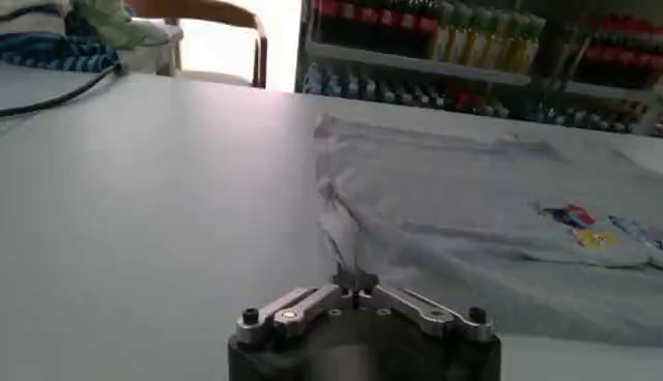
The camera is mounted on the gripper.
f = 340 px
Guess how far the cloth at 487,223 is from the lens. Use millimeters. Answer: 350 millimeters, roughly.
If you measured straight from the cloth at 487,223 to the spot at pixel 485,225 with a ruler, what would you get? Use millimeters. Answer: I'd say 7 millimeters.
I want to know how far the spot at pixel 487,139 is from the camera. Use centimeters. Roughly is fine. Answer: About 54 centimeters.
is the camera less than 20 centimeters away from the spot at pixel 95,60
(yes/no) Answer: No
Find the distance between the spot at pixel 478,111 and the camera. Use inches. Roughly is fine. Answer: Close to 55 inches.
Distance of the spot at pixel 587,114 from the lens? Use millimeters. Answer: Maybe 1489 millimeters.
